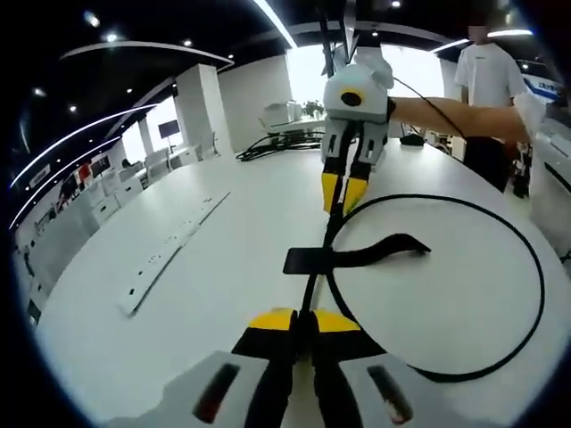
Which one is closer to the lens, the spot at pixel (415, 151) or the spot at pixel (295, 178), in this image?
the spot at pixel (295, 178)
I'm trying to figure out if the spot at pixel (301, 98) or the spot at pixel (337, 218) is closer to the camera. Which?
the spot at pixel (337, 218)
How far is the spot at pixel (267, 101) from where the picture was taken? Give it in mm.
about 3913 mm
